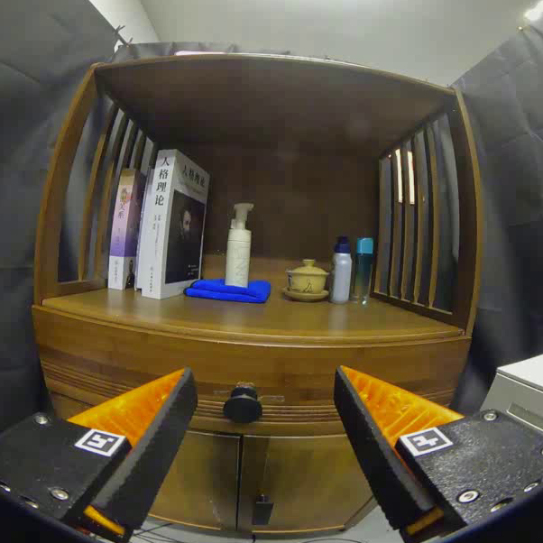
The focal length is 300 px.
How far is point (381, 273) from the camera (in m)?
0.668
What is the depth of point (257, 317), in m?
0.432
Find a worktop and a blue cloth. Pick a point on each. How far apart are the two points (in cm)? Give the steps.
Worktop: pixel (256, 318), depth ≈ 42.5 cm
Blue cloth: pixel (227, 290), depth ≈ 58.1 cm
Offset in the image plane ≈ 6.5 cm
Depth offset = 58.1 - 42.5 = 15.6 cm
Distance = √(offset in the image plane² + depth offset²) = √(6.5² + 15.6²) = 16.9 cm
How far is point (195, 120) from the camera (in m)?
0.590
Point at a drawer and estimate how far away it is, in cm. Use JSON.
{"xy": [256, 371], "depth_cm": 33.0}
